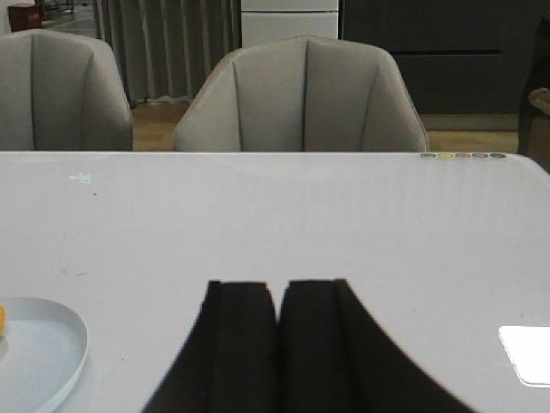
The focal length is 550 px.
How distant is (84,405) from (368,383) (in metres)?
0.402

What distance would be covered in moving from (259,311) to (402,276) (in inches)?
19.88

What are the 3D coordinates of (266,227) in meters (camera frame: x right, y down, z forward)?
(-0.011, 0.026, 0.693)

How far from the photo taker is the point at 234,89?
108.1 centimetres

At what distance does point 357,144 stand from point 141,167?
0.433m

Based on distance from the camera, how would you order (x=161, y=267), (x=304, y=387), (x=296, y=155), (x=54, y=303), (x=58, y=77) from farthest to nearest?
(x=58, y=77) → (x=296, y=155) → (x=161, y=267) → (x=54, y=303) → (x=304, y=387)

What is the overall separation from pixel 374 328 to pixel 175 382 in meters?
0.035

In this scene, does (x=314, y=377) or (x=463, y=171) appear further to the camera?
(x=463, y=171)

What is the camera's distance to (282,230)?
27.02 inches

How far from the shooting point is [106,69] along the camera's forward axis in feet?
3.848

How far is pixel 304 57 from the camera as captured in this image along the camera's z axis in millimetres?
1093

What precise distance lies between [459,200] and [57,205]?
0.552 metres

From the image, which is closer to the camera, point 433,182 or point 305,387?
point 305,387

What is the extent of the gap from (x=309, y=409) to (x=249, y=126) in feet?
3.360

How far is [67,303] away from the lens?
55.2cm

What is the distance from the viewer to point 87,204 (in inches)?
29.74

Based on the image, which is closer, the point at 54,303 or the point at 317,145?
the point at 54,303

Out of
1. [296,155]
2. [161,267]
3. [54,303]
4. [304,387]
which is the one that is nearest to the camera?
[304,387]

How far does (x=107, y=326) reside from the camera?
518 mm

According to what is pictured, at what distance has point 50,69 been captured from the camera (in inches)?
47.51

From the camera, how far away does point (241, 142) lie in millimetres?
1094

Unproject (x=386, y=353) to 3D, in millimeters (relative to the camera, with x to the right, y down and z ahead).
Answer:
(18, 24, 92)

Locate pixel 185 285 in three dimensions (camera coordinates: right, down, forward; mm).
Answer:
(-93, 82, 577)
